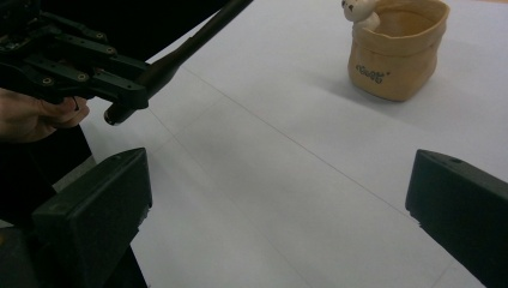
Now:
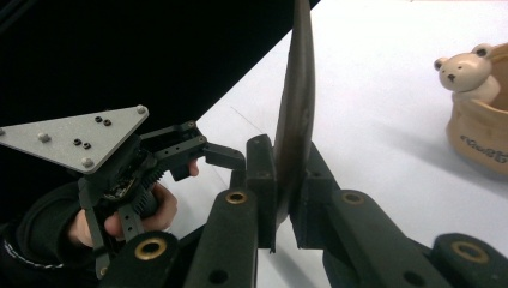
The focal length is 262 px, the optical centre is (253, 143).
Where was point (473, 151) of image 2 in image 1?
[363, 78]
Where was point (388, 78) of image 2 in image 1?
[311, 38]
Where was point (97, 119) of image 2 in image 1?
out of view
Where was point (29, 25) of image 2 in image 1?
out of view
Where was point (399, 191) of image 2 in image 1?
[311, 114]
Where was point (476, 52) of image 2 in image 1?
out of view
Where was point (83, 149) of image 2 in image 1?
out of view
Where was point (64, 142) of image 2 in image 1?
out of view
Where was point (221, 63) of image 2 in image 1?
[158, 33]
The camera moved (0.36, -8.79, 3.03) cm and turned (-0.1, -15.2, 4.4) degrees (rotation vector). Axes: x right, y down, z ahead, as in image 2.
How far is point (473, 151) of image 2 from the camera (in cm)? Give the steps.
Same point in image 1: (363, 78)
Lens distortion: small
Corrected for the turn = (363, 78) rotated by (0.1, 15.2, -4.4) degrees = (451, 54)
Shift in y = 54 - 151 = -97 px
Pixels from centre = 54 - 143 = -89 px
Depth = (focal length * move down - pixels from centre * move ahead) / shift = (262 * (-8.79) - (-89) * 3.03) / (-97) = (-2302.98 - (-269.67)) / (-97) = -2033.31 / (-97) = 21.0 cm
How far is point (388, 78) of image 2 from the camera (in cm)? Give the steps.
Same point in image 1: (311, 38)
Lens distortion: small
Corrected for the turn = (311, 38) rotated by (0.1, 15.2, -4.4) degrees = (381, 20)
Shift in y = 20 - 78 = -58 px
Pixels from centre = 20 - 143 = -123 px
Depth = (focal length * move down - pixels from centre * move ahead) / shift = (262 * (-8.79) - (-123) * 3.03) / (-58) = (-2302.98 - (-372.69)) / (-58) = -1930.29 / (-58) = 33.3 cm
